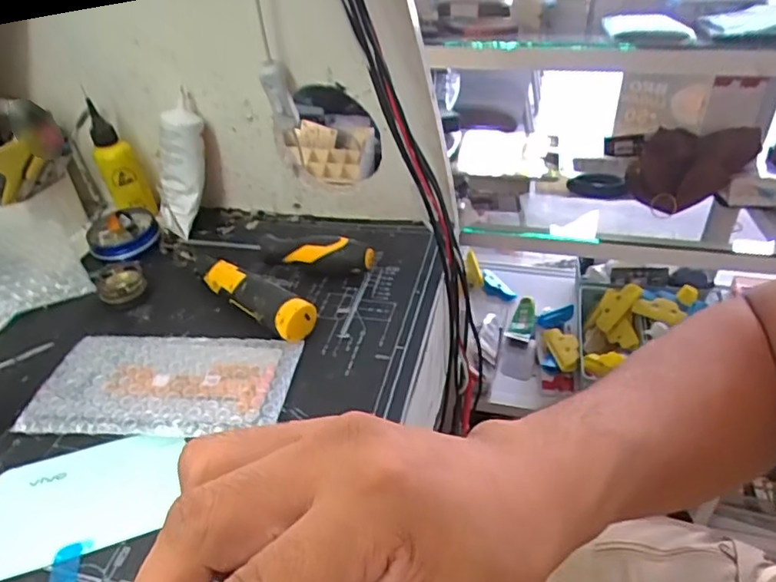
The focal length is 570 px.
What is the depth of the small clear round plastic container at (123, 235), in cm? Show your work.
Edges: (85, 235), (160, 235)
Actual span ≈ 6.9 cm
Span in the image = 160 - 85 = 75 px
Distance from the camera = focal length * actual span / span in the image = 570 * 6.9 / 75 = 52.4 cm
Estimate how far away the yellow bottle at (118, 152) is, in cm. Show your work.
Edges: (82, 87), (140, 207)
Actual span ≈ 12.3 cm
Span in the image = sqrt((140 - 82)^2 + (207 - 87)^2) = 133 px
Distance from the camera = focal length * actual span / span in the image = 570 * 12.3 / 133 = 52.7 cm
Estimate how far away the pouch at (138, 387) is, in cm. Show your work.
Edges: (11, 431), (301, 343)
Actual span ≈ 21.0 cm
Span in the image = sqrt((301 - 11)^2 + (431 - 343)^2) = 303 px
Distance from the camera = focal length * actual span / span in the image = 570 * 21.0 / 303 = 39.5 cm
